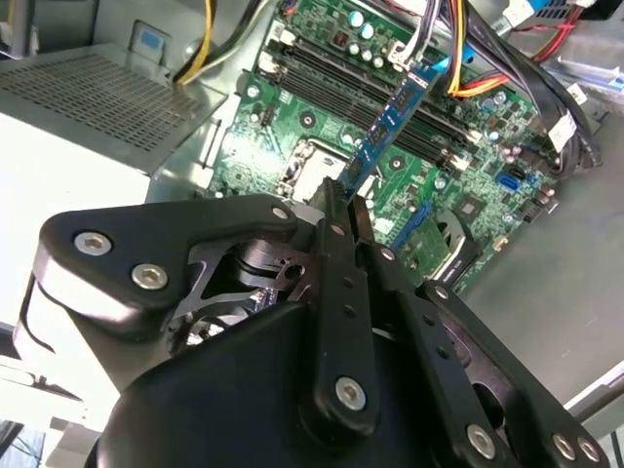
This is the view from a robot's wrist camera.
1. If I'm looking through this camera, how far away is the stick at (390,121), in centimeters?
15.7 cm
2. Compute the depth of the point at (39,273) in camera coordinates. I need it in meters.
0.071 m
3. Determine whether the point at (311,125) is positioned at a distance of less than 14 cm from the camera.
no
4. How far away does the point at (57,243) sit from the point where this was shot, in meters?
0.070 m
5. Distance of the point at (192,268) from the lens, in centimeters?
9.4 cm
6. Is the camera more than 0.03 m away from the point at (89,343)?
yes
